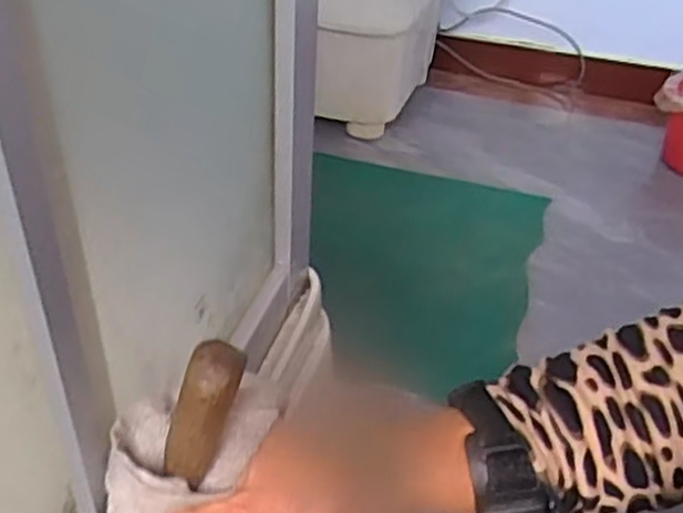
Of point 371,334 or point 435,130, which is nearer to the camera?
point 371,334

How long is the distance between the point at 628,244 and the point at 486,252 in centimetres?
28.1

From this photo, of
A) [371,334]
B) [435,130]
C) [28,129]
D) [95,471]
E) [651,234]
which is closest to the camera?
[28,129]

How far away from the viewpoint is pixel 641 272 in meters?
1.446

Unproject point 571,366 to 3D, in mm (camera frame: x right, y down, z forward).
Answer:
(113, 54, 386)

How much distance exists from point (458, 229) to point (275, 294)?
0.951m

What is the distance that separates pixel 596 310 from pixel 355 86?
0.659 metres

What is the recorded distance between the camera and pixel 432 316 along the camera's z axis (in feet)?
4.426

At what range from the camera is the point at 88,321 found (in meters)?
0.327

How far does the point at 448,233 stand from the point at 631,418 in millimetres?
1118

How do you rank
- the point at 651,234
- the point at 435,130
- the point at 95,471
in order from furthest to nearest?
the point at 435,130, the point at 651,234, the point at 95,471

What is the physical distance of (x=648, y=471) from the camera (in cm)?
36.0

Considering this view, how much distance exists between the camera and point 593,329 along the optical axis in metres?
1.363

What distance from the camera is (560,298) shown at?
1376mm

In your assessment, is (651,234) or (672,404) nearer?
(672,404)

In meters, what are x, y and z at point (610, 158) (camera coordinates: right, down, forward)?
(0.568, -0.204, 1.678)

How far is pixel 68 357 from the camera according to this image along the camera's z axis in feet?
1.026

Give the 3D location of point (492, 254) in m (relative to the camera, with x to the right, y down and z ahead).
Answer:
(0.273, -0.003, 1.434)

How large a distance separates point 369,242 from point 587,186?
0.504m

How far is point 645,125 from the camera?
181.9cm

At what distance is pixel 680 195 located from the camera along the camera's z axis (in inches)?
63.77

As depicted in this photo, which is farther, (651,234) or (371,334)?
(651,234)

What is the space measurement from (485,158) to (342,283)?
527 millimetres
